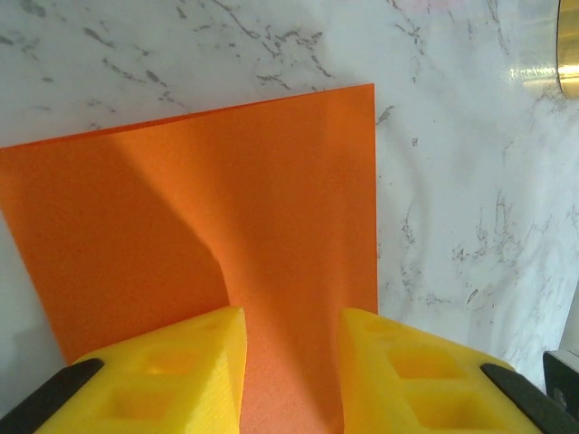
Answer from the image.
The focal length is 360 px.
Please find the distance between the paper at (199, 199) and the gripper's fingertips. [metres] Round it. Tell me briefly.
0.04 meters from the fingertips.
